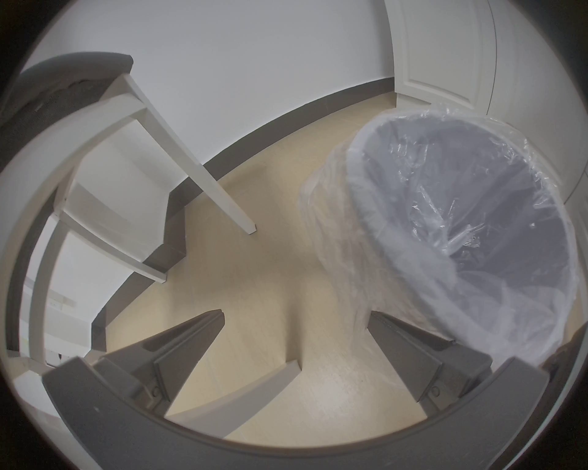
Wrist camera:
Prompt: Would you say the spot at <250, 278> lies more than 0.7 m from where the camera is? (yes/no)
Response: No.

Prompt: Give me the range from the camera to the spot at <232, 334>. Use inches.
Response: 11.7 in.

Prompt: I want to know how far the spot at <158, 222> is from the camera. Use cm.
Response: 41.0 cm.

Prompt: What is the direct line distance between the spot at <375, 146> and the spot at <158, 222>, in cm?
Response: 58.2 cm.

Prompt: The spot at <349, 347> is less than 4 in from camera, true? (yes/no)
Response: No.

